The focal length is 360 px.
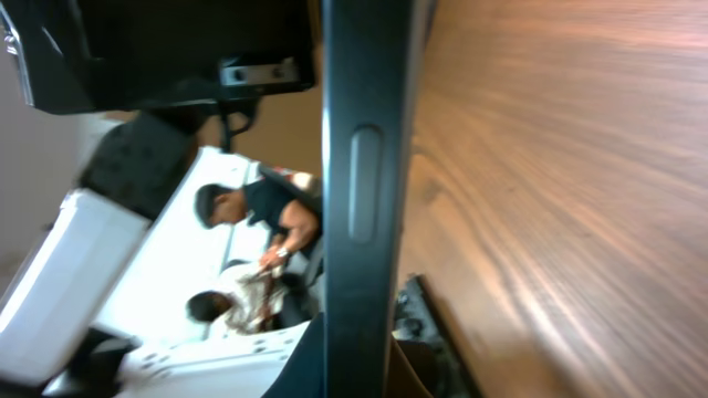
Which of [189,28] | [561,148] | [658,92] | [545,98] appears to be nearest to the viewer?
[189,28]

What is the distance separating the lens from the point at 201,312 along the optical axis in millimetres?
2371

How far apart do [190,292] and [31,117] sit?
1.578m

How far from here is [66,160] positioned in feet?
7.688

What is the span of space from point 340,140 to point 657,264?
31.1 cm

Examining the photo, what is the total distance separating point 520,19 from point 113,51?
484 mm

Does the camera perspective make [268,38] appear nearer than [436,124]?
Yes

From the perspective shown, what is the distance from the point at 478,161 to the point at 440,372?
266mm

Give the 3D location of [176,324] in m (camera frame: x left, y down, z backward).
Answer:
(1.393, 1.011, -2.853)

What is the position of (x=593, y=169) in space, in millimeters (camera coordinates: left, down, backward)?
(-219, -26, -320)

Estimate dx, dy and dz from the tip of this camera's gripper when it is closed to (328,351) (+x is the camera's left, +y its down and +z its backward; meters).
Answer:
(0.004, -0.009, 0.034)

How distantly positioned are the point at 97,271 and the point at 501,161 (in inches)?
16.53

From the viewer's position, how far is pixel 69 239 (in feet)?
0.813

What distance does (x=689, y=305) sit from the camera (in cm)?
23.5

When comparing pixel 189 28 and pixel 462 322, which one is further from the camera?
pixel 462 322

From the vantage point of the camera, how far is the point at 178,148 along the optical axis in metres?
0.237

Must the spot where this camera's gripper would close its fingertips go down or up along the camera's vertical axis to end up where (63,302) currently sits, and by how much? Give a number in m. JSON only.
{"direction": "down", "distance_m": 0.043}

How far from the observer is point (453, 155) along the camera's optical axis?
541 mm

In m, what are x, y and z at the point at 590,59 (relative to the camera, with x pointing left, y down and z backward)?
(-0.236, -0.137, -0.350)

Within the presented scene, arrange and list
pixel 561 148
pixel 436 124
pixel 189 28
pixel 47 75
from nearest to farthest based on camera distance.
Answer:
pixel 47 75 < pixel 189 28 < pixel 561 148 < pixel 436 124

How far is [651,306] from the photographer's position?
0.255 m

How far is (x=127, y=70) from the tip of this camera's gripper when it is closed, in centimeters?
13.6

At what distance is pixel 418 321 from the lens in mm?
476

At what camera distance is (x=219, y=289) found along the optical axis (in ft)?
8.287

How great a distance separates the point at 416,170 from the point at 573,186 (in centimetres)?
31.9

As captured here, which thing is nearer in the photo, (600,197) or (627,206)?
(627,206)

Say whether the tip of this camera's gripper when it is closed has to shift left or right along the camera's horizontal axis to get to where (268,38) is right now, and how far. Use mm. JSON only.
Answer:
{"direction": "left", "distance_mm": 39}
